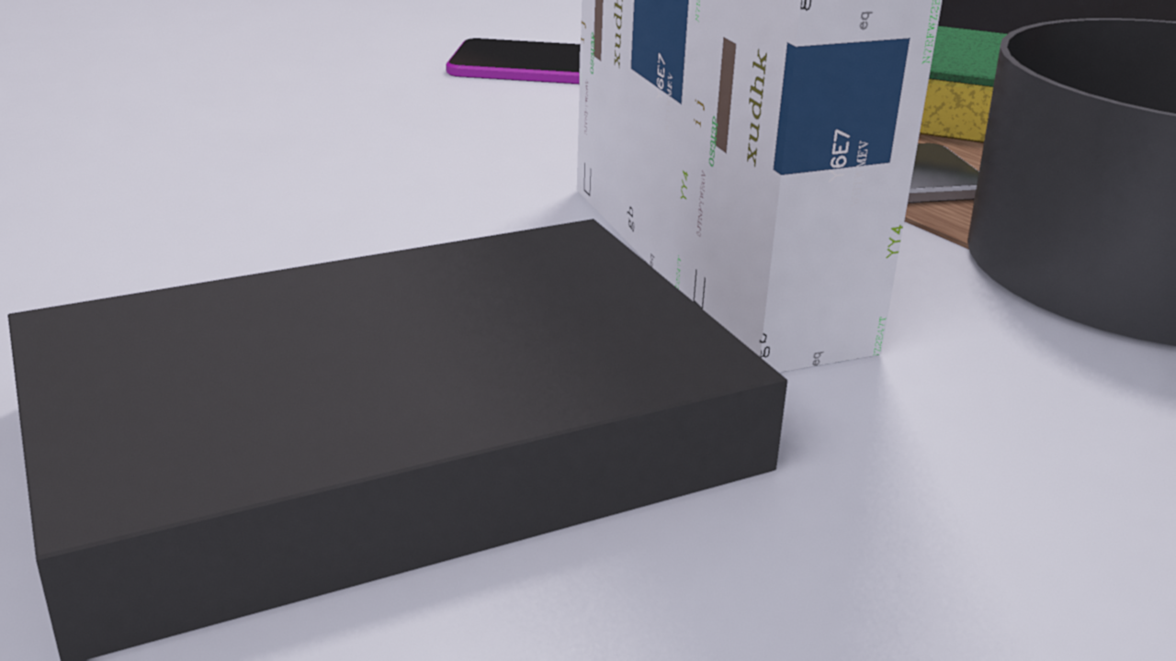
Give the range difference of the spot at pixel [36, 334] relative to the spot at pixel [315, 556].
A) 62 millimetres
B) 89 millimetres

A

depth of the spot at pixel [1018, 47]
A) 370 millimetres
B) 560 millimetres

B

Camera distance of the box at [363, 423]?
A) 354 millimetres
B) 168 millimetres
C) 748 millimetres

A

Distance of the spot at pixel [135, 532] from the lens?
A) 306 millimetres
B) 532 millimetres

A

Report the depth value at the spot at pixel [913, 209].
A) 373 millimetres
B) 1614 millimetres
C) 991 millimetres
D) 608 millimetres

D

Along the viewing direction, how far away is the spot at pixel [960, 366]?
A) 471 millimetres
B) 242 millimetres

A

